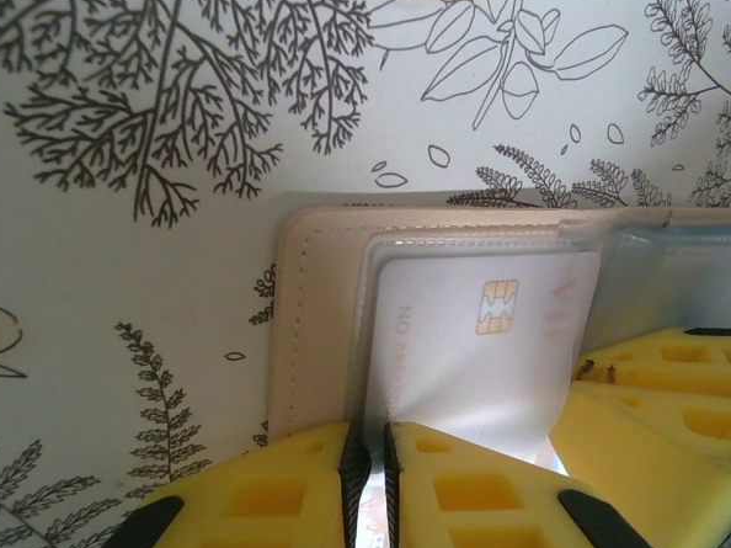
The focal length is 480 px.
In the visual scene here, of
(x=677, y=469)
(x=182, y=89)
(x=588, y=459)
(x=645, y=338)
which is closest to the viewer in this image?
(x=182, y=89)

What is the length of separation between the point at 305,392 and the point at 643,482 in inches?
2.60

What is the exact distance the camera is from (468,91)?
8.3 centimetres

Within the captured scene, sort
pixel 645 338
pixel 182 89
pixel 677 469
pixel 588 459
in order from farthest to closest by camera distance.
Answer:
pixel 645 338
pixel 588 459
pixel 677 469
pixel 182 89

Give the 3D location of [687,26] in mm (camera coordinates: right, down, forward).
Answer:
(70, -54, 104)

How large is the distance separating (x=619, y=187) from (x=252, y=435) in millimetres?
98

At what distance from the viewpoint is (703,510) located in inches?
3.15

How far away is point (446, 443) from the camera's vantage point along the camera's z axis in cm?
7.9

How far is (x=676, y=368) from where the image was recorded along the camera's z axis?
10.9 centimetres

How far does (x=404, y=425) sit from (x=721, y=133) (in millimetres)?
114

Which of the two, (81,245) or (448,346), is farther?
(448,346)

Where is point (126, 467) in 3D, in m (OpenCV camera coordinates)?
(-0.039, 0.031, 0.077)

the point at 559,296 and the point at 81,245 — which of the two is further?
the point at 559,296

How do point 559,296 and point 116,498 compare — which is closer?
point 116,498

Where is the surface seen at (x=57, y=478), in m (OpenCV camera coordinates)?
(-0.047, 0.031, 0.072)

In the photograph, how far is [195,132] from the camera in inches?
2.53

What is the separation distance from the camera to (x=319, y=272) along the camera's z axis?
0.079 metres

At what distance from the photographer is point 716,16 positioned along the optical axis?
0.107m

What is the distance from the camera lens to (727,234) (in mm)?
136

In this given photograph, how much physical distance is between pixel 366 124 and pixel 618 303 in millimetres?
84

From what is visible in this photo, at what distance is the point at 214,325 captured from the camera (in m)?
0.076

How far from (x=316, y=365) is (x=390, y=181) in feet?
0.114

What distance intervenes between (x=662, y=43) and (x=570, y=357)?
0.234ft
